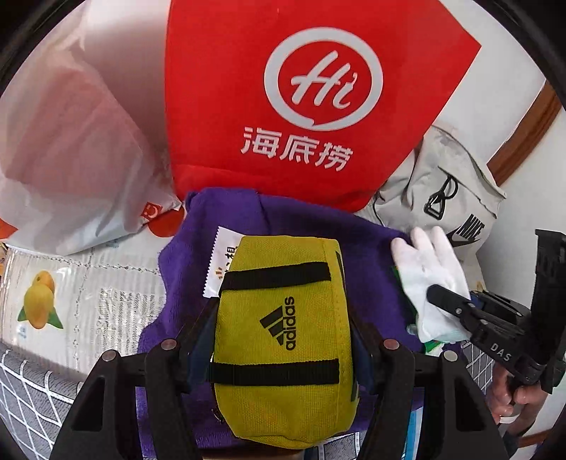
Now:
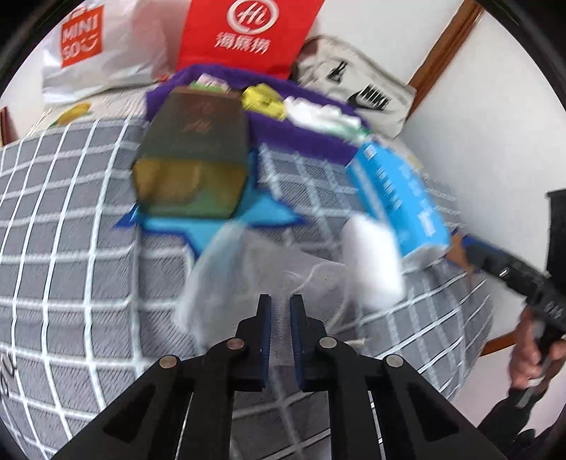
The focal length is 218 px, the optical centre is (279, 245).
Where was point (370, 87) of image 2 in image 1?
[471, 217]
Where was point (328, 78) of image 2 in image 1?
[428, 209]
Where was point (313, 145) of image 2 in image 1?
hidden
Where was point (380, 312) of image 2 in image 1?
out of view
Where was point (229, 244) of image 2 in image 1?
out of view
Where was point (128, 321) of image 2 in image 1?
out of view
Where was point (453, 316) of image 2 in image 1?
out of view
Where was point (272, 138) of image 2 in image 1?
hidden
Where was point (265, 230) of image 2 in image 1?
out of view
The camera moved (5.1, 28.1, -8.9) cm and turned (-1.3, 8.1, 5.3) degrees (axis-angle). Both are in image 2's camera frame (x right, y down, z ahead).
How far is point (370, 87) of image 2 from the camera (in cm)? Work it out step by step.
Match in image 1: (471, 217)
Lens distortion: too large to triangulate
Depth by eye ≈ 36.2 cm
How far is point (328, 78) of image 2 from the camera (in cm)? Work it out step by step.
Match in image 1: (428, 209)
Lens distortion: too large to triangulate
Depth by eye ≈ 34.7 cm
